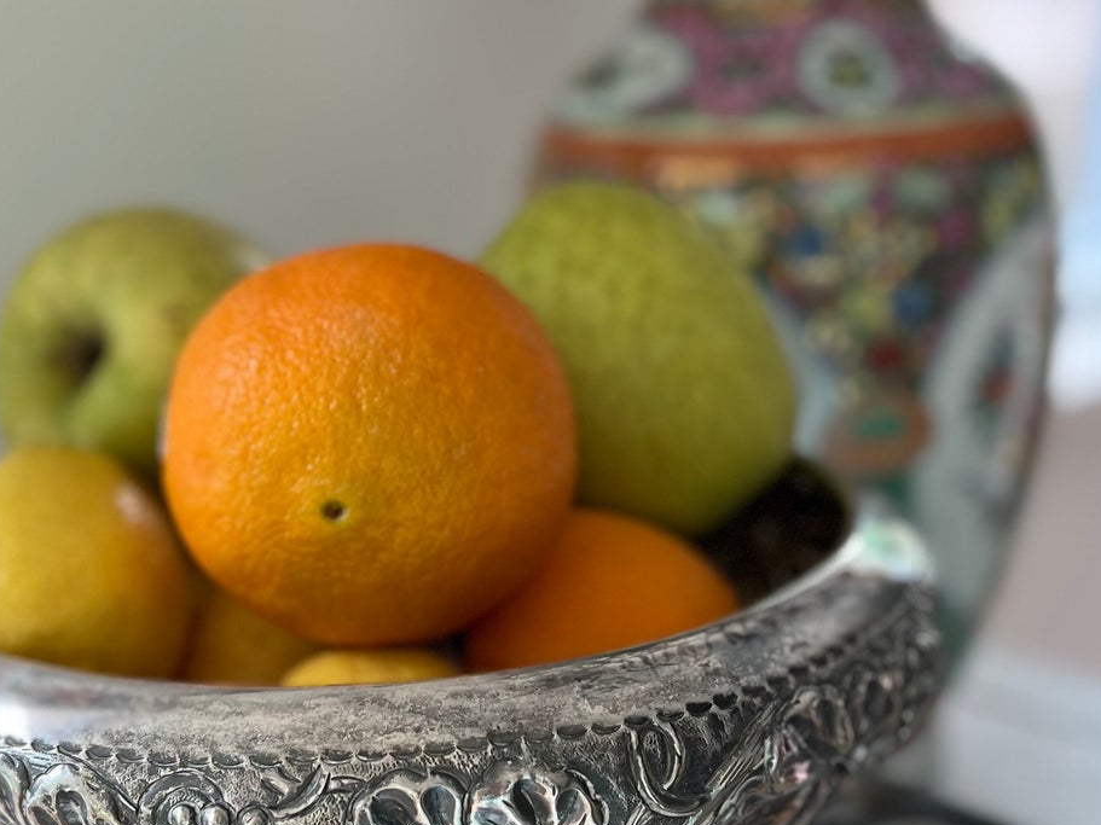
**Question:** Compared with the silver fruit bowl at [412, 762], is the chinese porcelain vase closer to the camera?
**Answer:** no

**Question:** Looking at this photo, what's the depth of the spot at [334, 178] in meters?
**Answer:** 0.779

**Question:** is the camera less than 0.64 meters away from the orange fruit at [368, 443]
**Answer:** yes

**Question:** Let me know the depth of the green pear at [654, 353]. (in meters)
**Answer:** 0.531

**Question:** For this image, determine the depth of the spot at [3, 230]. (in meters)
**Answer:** 0.688

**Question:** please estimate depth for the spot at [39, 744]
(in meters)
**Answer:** 0.447

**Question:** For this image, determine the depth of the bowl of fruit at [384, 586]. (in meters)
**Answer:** 0.467

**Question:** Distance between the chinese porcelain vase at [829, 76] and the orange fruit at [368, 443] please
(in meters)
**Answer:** 0.269

